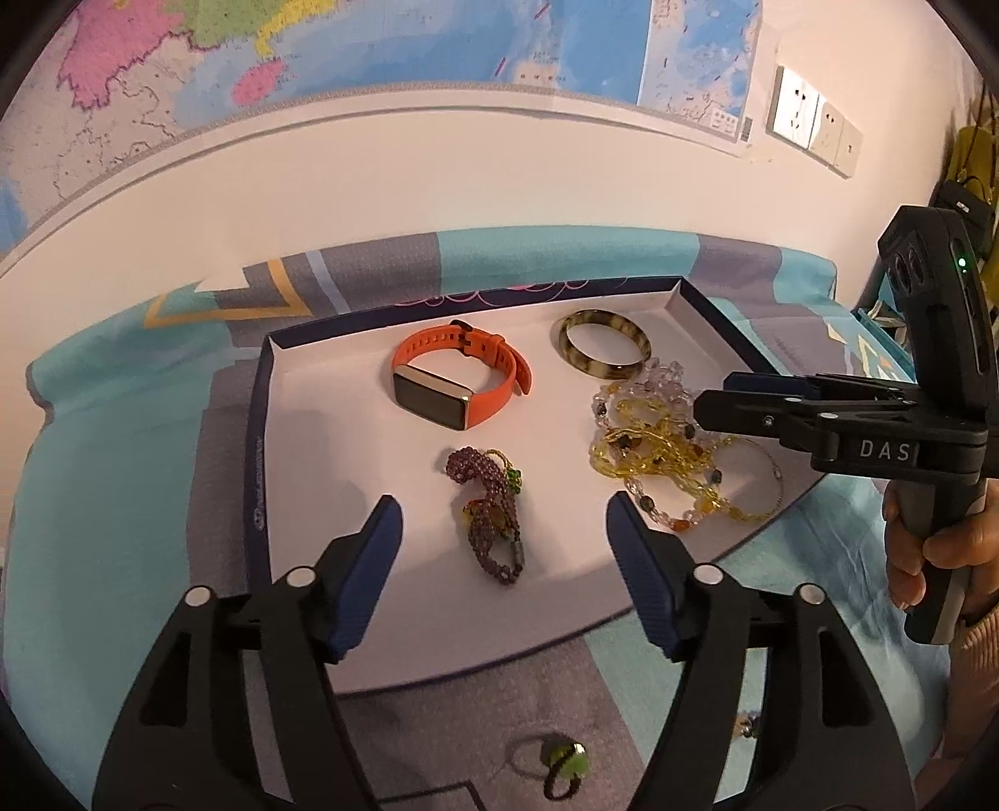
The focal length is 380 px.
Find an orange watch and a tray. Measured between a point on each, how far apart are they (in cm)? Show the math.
Orange watch: at (442, 401), depth ≈ 17.7 cm
Tray: at (331, 440), depth ≈ 17.8 cm
Offset across the image ≈ 6.1 cm
Depth offset = 17.8 - 17.7 = 0.1 cm
Straight-line distance = sqrt(offset across the image^2 + depth offset^2) = sqrt(6.1^2 + 0.1^2) = 6.1 cm
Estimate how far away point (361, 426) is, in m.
0.186
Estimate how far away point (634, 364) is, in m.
0.219
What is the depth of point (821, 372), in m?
0.262
